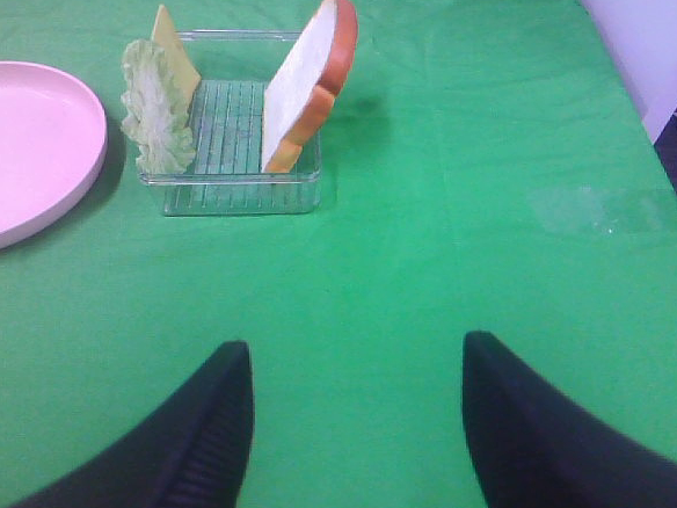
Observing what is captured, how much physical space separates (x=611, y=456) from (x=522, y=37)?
2.102ft

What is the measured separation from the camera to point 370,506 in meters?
0.334

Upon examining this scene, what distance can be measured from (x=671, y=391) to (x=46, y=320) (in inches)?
16.32

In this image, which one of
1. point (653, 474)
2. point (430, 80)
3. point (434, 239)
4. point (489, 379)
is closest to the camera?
point (653, 474)

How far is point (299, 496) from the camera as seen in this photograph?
13.22 inches

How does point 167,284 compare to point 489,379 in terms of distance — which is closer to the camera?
point 489,379

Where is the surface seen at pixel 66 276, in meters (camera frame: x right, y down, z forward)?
(-0.192, 0.016, 0.417)

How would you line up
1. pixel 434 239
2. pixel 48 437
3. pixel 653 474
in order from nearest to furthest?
pixel 653 474, pixel 48 437, pixel 434 239

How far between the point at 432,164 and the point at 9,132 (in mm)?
359

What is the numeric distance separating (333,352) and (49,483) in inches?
6.99

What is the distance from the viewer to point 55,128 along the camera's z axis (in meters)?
0.496

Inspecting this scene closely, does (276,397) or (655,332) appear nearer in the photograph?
(276,397)

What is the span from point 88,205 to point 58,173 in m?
0.042

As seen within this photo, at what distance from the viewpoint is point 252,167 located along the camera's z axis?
19.19 inches

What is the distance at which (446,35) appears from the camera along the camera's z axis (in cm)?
62.9

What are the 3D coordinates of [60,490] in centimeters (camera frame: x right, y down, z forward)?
(-3.2, 2.8, 7.1)

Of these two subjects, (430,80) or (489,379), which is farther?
(430,80)

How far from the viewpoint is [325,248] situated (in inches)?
17.38

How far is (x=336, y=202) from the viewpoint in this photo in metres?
0.470

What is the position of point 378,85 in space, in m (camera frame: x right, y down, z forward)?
(0.040, -0.168, 0.569)

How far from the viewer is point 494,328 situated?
1.331ft

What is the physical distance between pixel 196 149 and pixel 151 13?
230mm

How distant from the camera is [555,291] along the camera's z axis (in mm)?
427
